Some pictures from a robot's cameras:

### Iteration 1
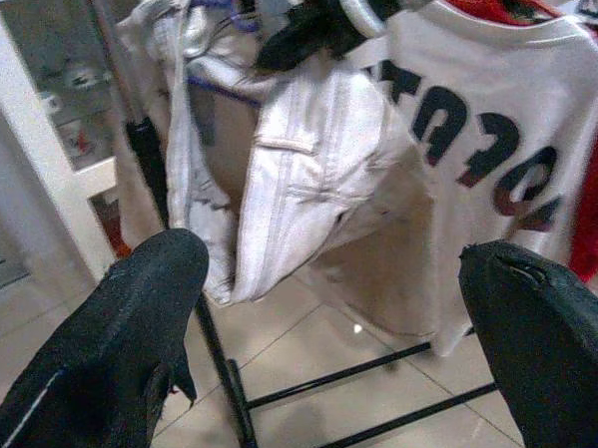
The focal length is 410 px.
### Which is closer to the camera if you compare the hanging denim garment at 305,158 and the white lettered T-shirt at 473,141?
the hanging denim garment

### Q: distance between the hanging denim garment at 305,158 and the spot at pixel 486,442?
77.6 cm

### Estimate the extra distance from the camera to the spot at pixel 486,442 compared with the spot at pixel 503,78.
37.7 cm

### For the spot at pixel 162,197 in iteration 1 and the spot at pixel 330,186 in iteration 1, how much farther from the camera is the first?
7.1 cm


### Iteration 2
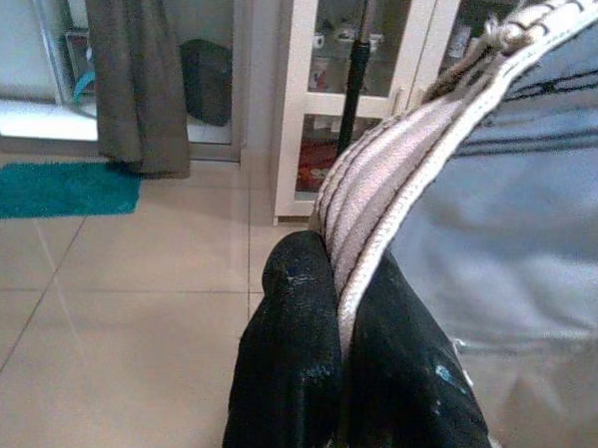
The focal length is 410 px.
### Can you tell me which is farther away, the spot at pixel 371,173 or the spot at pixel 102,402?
the spot at pixel 102,402


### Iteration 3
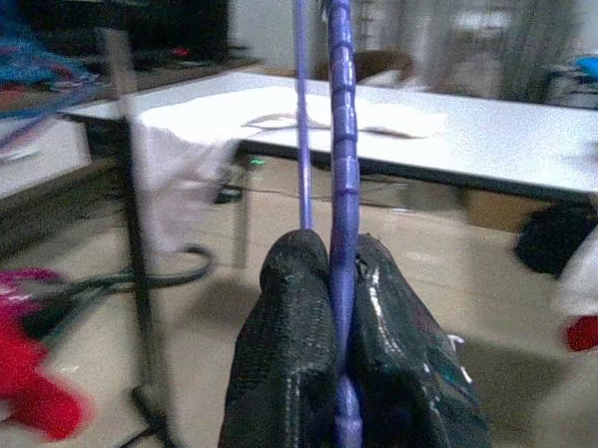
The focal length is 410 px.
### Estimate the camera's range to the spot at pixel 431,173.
54.3 cm

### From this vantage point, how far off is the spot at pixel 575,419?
82.1 cm

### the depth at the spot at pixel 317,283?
7.0 cm

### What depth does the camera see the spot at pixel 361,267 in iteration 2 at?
6.6 cm

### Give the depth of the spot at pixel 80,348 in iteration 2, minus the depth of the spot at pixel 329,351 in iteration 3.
86.5 cm

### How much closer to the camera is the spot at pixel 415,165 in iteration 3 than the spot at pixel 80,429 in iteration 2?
26.3 cm

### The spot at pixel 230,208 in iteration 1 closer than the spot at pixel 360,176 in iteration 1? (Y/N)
N

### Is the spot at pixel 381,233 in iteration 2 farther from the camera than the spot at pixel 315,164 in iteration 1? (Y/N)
N

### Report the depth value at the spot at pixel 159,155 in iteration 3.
61.2 cm

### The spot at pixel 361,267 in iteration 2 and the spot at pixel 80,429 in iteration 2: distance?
95.6 cm

